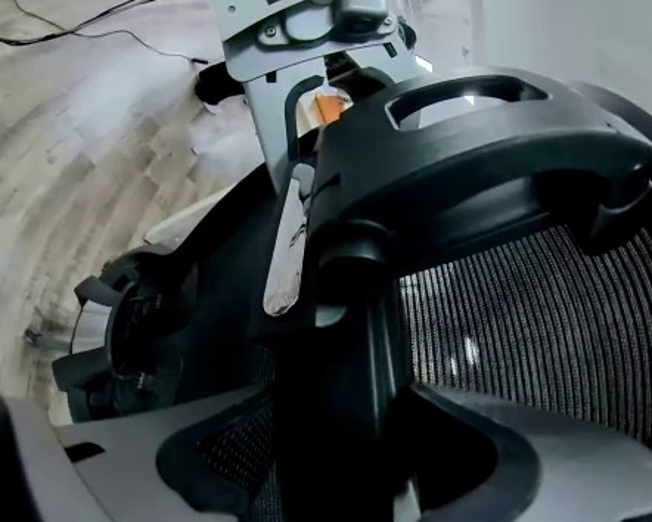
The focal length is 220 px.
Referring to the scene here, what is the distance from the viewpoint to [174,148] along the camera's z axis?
1.35 meters

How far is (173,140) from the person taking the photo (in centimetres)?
134.2

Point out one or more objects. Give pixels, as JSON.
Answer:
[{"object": "mesh", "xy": [536, 322]}]

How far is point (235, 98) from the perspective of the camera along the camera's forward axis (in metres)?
1.98

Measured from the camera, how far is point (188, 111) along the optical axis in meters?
1.50

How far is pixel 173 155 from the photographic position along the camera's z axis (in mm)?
1336

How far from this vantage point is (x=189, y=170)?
145.8 centimetres

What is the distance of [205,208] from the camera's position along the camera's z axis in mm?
880

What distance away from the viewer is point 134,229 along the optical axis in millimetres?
1023
